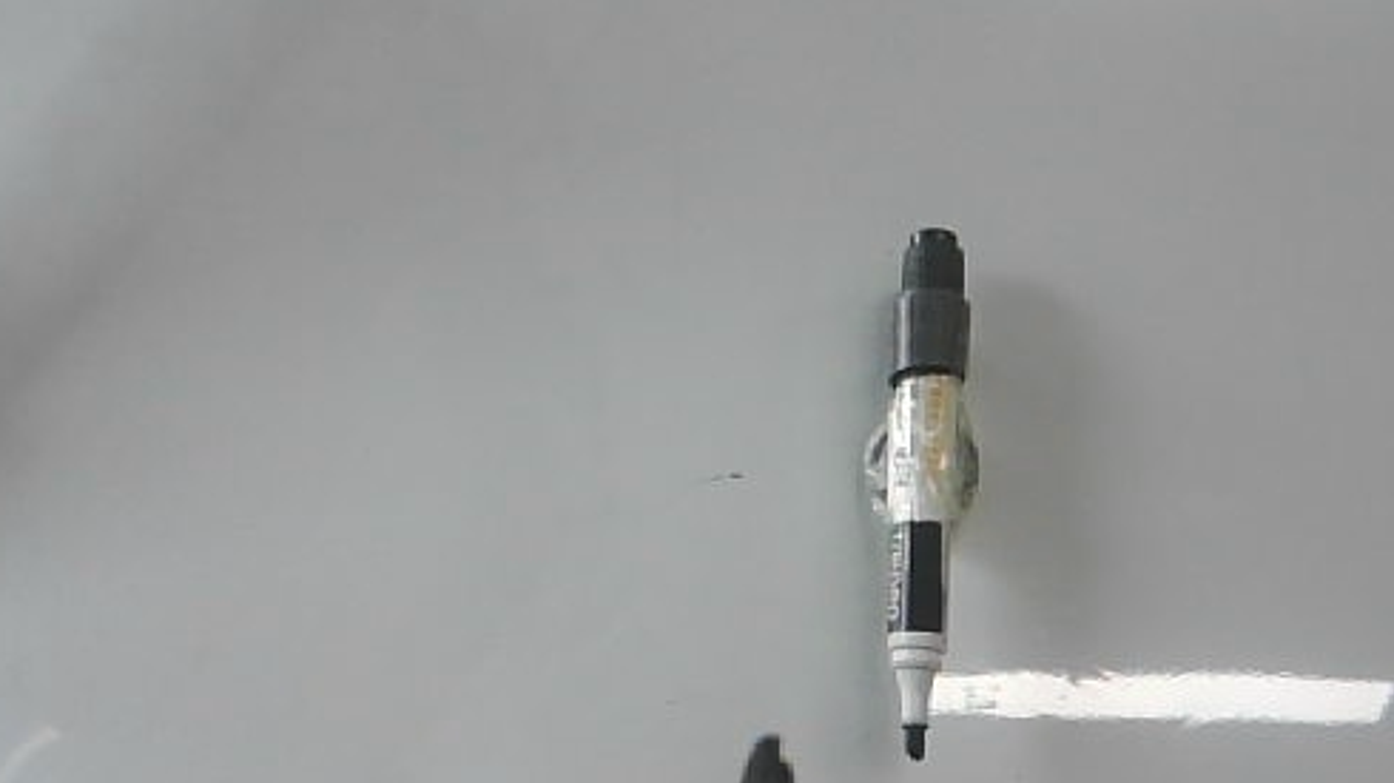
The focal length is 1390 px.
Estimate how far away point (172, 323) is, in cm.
39.3
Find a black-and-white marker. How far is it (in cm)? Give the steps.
Location: (926, 482)
Endpoints: (921, 229), (921, 758)
Size in the image = 758 - 229 = 529 px
Physical size ≈ 13.6 cm
Distance from the camera = focal length · physical size / size in the image = 1390 · 13.6 / 529 = 35.7 cm
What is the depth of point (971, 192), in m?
0.386
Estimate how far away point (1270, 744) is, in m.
0.357
